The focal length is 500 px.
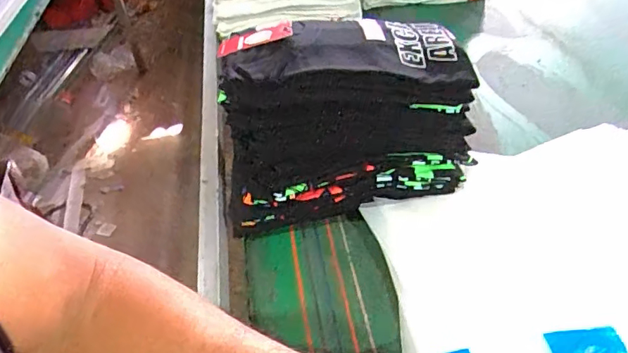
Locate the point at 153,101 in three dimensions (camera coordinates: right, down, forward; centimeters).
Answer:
(-80.8, -37.4, 250.8)

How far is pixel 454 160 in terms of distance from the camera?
627 millimetres

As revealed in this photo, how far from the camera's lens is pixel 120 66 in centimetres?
255.5

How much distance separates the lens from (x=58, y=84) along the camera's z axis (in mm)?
2532

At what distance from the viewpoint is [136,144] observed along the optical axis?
2.218 metres

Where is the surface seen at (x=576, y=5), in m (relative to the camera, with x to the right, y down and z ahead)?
(0.677, -0.440, 1.281)

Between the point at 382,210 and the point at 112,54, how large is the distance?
243.7 cm

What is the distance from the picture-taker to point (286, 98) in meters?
0.550

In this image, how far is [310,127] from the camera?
0.570 meters

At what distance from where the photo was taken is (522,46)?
92.0 centimetres

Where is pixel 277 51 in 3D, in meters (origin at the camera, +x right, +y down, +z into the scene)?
(-0.041, -0.140, 0.560)

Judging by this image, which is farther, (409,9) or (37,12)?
(37,12)

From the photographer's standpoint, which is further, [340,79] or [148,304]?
[340,79]

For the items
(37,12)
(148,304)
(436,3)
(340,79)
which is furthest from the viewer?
(37,12)

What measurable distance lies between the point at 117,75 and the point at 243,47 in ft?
7.394

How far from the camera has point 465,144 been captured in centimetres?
62.4

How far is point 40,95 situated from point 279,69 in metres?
2.425

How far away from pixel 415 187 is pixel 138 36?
91.45 inches

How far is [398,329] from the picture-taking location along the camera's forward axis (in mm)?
527

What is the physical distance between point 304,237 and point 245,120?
166 millimetres

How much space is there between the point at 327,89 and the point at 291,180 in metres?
0.117

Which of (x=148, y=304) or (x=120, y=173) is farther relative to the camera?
(x=120, y=173)

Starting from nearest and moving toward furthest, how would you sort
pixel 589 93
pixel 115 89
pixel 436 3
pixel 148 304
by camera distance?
1. pixel 148 304
2. pixel 589 93
3. pixel 436 3
4. pixel 115 89
